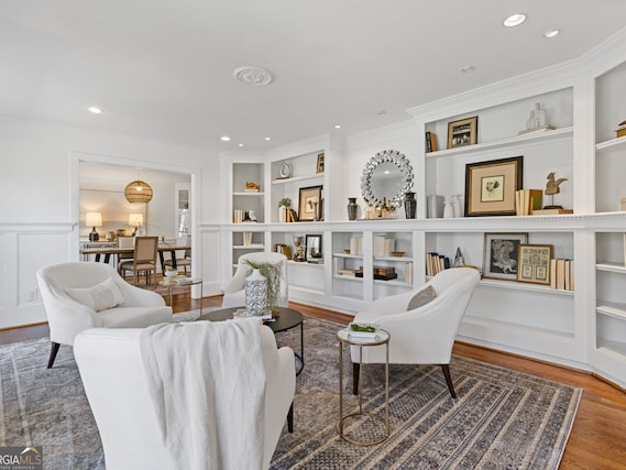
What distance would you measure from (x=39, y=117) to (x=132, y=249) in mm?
3011

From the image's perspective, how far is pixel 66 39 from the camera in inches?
94.9

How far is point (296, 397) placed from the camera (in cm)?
232

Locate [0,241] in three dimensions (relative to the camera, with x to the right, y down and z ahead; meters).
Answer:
(-3.71, 0.08, 4.11)

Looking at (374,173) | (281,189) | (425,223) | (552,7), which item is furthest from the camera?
(281,189)

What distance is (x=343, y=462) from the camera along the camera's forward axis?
5.46 feet

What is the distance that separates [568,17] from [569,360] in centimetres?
259

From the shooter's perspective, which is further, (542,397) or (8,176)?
(8,176)

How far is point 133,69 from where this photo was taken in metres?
2.85

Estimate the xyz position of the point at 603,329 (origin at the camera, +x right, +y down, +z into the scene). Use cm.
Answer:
(241, 79, 269)

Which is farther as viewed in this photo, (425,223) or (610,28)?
(425,223)

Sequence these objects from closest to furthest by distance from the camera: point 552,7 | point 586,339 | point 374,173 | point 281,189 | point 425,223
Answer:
point 552,7 → point 586,339 → point 425,223 → point 374,173 → point 281,189

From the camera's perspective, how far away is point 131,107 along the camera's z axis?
12.2 feet

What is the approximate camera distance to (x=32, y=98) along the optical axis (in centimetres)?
352

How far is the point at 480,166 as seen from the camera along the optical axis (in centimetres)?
346

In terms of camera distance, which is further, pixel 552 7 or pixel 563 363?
pixel 563 363

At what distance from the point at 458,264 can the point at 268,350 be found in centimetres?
280

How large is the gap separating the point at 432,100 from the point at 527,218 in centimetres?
153

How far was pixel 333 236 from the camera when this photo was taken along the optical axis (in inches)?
190

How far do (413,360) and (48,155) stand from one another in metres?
4.95

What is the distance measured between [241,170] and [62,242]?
288 centimetres

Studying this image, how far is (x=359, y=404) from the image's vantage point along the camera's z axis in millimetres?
2205

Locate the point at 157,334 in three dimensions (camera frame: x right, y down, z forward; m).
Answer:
(-0.53, 0.34, 1.16)
